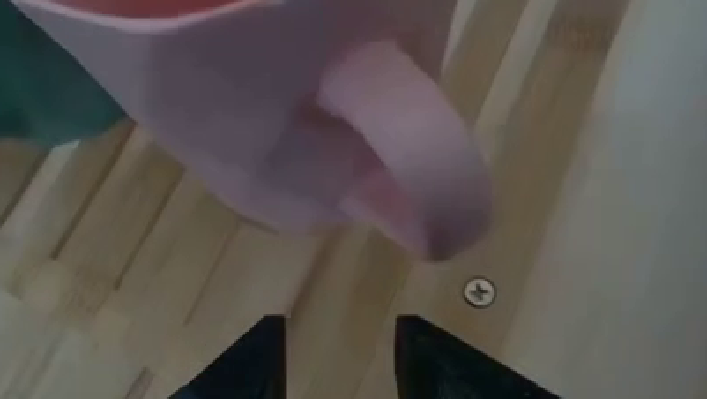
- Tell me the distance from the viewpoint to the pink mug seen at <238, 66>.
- 81 mm.
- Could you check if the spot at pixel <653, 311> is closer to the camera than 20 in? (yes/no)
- Yes.
